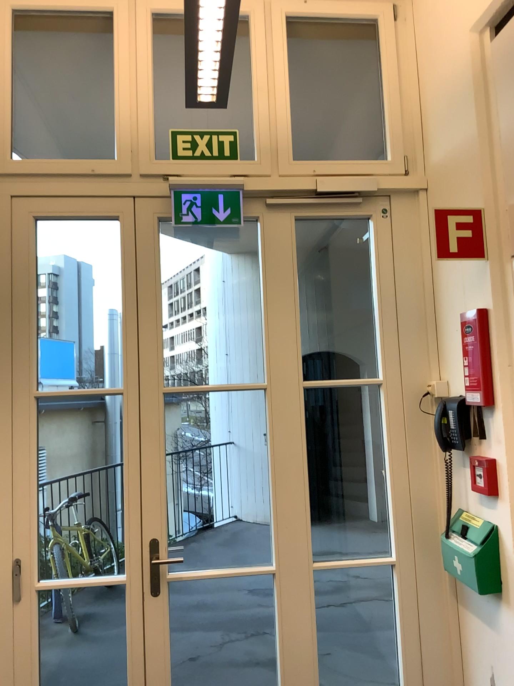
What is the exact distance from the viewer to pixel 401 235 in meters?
2.63

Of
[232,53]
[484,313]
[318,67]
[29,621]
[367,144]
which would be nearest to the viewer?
[484,313]

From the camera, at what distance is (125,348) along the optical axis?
97.8 inches

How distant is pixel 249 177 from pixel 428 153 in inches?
31.9

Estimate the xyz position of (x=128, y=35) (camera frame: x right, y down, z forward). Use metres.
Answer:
(-0.57, -1.35, 2.57)

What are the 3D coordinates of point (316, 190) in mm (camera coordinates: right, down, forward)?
(273, -659, 2594)

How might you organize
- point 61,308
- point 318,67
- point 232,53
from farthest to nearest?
1. point 61,308
2. point 318,67
3. point 232,53

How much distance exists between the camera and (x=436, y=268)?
253cm

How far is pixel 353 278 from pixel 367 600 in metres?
2.45

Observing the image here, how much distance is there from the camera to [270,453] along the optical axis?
2.50 m

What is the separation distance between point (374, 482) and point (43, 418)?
2.44m

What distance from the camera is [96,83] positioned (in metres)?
3.36

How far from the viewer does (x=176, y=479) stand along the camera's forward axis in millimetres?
4816

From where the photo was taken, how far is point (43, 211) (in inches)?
97.8

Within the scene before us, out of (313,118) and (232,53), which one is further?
(313,118)

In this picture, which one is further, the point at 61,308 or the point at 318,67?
the point at 61,308

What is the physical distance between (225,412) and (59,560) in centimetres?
176

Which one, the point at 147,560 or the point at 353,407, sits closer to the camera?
the point at 147,560

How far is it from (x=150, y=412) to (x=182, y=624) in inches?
96.8

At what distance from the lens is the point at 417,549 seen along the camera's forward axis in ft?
8.23

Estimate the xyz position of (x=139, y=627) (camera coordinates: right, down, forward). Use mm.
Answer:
(-481, 1201, 2355)

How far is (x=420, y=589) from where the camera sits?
2482 mm

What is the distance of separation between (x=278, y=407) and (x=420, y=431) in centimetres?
65
